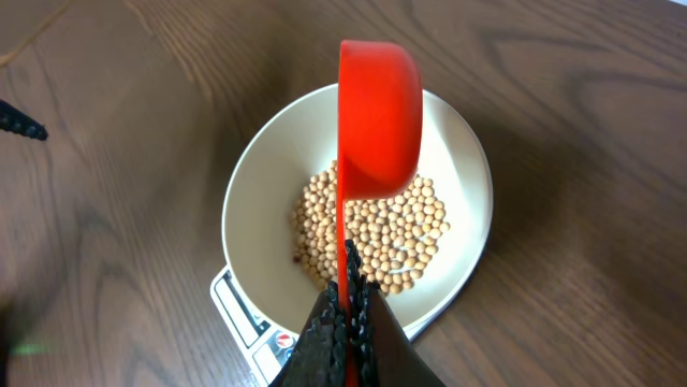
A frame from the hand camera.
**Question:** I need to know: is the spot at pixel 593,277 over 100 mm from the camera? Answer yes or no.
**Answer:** Yes.

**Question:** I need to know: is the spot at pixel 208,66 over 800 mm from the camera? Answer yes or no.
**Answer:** No.

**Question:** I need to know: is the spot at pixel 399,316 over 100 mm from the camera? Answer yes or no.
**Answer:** Yes.

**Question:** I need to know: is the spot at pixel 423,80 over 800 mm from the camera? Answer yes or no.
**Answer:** No.

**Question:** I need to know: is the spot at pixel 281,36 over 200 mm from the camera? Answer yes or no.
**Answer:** Yes.

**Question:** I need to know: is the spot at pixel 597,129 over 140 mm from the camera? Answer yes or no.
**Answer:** Yes.

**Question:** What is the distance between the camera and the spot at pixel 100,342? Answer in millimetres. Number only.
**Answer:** 356

